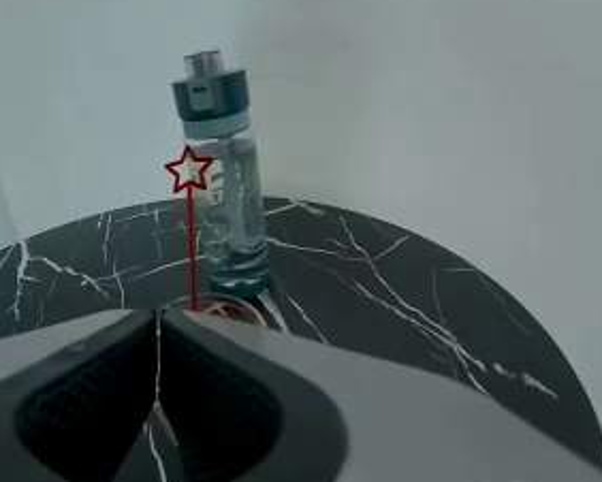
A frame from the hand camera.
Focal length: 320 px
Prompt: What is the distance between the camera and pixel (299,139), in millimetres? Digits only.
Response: 583

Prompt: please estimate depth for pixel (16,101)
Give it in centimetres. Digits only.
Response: 67.8

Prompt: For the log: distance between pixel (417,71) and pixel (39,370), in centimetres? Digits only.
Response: 53.8

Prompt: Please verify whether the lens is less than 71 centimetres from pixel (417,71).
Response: yes

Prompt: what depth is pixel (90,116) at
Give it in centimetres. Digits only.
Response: 66.8

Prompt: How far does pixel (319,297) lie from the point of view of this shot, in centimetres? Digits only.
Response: 37.9

